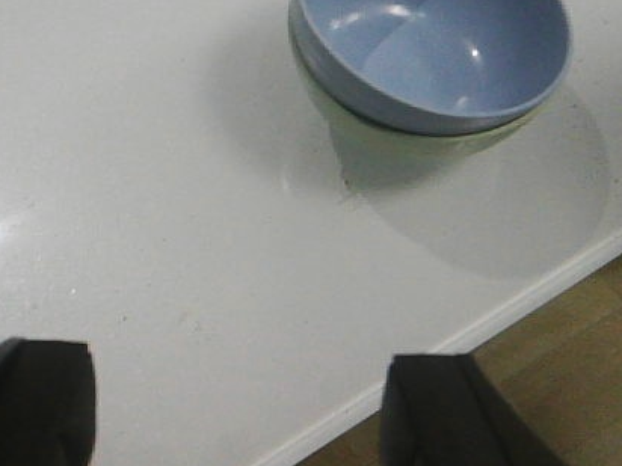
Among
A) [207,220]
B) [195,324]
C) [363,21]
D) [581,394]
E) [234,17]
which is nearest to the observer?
[195,324]

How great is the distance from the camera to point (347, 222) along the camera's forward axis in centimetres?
37.2

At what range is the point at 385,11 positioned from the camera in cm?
40.1

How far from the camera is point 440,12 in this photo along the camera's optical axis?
40.3 centimetres

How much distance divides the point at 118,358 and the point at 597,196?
0.819 feet

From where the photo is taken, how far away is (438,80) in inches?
15.49

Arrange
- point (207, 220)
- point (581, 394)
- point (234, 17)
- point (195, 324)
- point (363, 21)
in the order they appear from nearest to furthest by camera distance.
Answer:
point (195, 324) → point (207, 220) → point (363, 21) → point (234, 17) → point (581, 394)

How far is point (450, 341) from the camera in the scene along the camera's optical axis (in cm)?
34.9

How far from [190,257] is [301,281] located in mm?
55

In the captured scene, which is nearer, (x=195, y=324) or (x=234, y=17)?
(x=195, y=324)

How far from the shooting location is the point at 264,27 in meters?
0.423

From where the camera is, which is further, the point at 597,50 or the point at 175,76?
the point at 597,50

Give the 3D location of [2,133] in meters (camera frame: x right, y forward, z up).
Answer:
(-0.164, 0.382, 0.053)

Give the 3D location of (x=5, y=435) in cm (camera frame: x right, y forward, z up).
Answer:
(-3.7, 8.8, -2.5)

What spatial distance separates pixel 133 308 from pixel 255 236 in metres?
0.069

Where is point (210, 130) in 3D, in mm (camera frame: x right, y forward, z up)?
(-53, 391, 55)

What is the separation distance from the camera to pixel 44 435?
3.50 inches

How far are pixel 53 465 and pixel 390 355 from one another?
267mm

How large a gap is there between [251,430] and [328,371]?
0.044m

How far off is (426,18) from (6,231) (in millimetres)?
246

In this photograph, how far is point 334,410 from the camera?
33.1 cm

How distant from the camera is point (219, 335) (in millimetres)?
342

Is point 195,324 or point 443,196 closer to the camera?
point 195,324
